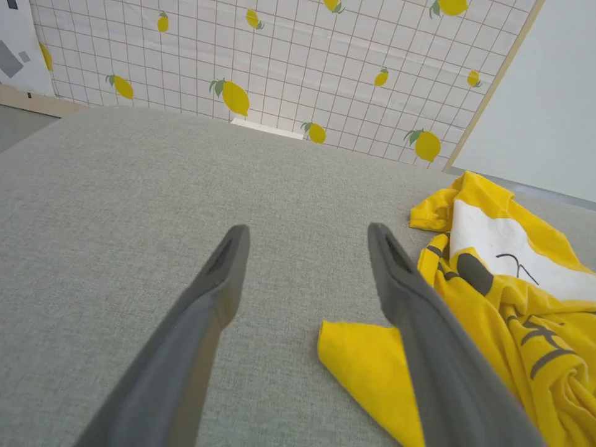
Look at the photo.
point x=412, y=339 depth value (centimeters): 7.1
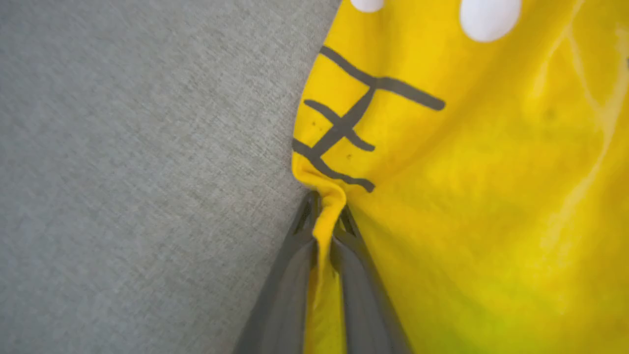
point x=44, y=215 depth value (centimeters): 7.0
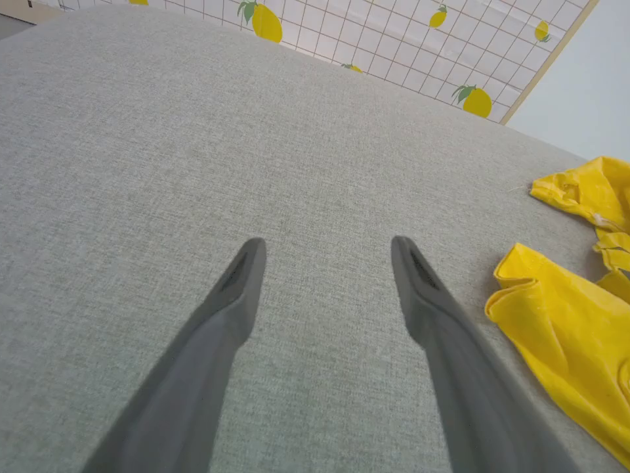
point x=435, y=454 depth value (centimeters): 13.0
